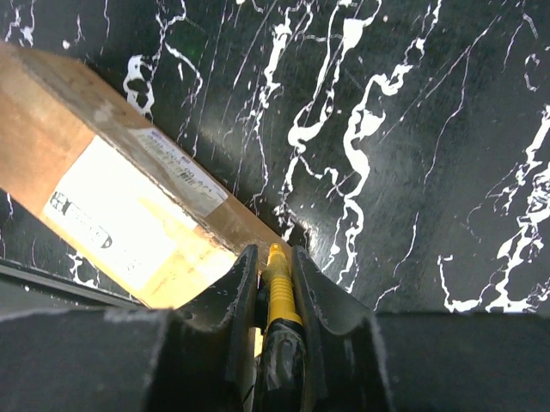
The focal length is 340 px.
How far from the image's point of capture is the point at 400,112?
235mm

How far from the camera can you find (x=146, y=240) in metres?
0.199

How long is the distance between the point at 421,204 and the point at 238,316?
21.1 cm

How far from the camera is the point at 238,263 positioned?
119 mm

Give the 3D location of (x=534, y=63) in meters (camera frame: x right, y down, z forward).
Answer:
(0.168, -0.096, 0.218)

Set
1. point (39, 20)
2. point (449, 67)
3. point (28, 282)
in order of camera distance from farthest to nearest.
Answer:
point (28, 282), point (39, 20), point (449, 67)

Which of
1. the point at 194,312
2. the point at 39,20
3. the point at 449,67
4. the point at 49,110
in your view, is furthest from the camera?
the point at 39,20

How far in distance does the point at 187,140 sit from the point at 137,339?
0.793ft

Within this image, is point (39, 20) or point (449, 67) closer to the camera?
point (449, 67)

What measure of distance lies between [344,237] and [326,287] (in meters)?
0.172

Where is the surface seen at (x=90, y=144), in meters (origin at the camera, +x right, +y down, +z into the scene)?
(-0.106, -0.037, 0.188)

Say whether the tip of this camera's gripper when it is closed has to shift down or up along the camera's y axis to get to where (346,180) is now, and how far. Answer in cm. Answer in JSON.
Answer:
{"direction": "up", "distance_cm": 4.1}

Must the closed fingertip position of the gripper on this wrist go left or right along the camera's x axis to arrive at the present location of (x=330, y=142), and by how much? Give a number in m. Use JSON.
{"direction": "right", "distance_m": 0.040}

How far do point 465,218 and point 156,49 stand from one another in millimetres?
259

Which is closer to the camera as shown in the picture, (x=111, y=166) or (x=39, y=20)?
(x=111, y=166)

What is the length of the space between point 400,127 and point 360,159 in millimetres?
35

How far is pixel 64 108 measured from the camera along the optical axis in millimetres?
185

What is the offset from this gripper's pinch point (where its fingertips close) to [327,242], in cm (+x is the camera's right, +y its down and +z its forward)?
(4.1, 0.6, 11.6)

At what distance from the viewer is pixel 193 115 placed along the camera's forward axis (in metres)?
0.253

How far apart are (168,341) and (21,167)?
0.217 metres

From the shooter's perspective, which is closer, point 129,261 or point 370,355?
point 370,355

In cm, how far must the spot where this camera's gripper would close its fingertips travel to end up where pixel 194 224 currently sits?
6.5

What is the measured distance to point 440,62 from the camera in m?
0.224

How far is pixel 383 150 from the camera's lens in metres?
0.243

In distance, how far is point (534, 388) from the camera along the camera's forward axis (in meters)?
0.030

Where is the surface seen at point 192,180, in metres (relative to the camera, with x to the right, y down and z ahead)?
(-0.058, -0.020, 0.228)

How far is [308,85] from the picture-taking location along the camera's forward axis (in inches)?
9.38
